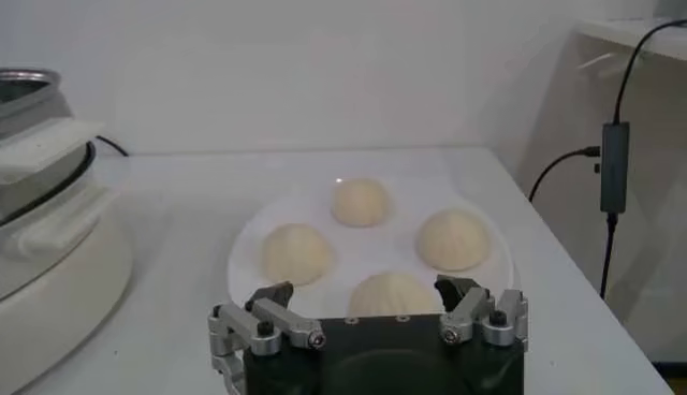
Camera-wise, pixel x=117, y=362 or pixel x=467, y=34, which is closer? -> pixel x=117, y=362
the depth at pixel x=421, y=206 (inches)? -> 19.7 inches
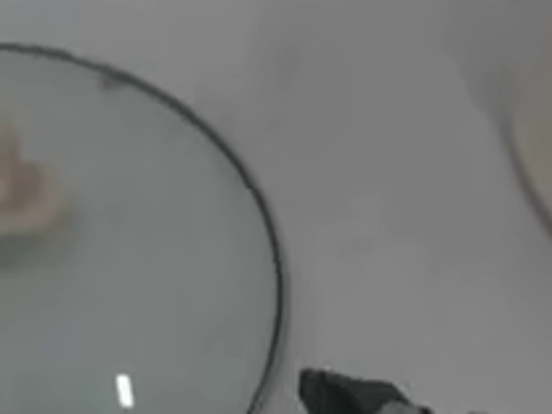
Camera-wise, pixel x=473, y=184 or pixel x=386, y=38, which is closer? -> pixel x=473, y=184
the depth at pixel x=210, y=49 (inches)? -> 17.2 inches
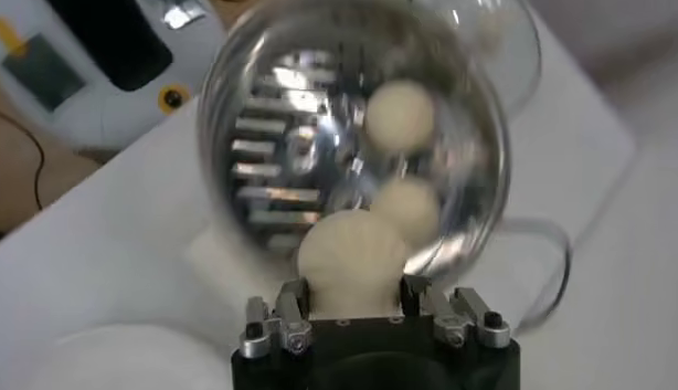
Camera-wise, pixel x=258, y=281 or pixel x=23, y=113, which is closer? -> pixel x=258, y=281
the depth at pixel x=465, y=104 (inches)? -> 15.9 inches
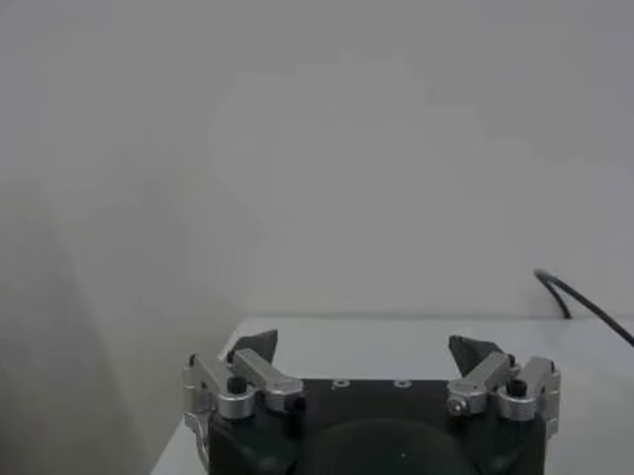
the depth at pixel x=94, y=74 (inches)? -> 20.1 inches
